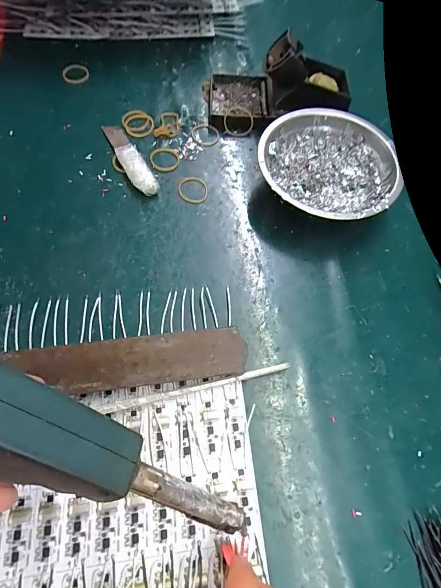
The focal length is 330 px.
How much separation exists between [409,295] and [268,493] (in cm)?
19.6

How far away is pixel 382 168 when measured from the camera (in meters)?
0.304

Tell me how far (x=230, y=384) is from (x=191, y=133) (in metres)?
0.250

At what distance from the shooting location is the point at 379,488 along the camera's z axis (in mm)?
229

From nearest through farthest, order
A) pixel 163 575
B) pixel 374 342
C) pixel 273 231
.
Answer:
pixel 163 575 → pixel 374 342 → pixel 273 231

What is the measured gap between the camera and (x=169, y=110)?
34.7 cm

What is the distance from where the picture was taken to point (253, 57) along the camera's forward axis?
384 millimetres

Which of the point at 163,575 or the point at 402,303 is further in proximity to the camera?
the point at 402,303

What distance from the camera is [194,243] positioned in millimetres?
297

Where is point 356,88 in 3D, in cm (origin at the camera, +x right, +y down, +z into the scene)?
(15.2, -22.9, 36.9)

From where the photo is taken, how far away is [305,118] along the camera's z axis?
31.0 cm

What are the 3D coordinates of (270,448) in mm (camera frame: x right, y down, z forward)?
(35, 110, 235)

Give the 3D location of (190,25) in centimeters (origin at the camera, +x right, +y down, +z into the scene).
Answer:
(-3.5, -30.7, 37.9)

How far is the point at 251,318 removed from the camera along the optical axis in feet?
0.887

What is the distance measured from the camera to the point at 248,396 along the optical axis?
0.812ft

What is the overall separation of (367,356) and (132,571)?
21.8 cm

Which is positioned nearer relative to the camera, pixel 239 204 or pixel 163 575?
pixel 163 575

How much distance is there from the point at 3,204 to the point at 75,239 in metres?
0.080

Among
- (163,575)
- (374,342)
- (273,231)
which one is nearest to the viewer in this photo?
(163,575)

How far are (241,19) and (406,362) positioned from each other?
41.5 centimetres

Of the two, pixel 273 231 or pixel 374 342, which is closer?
pixel 374 342

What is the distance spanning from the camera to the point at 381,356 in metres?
0.265

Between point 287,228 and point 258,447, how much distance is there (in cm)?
18.5
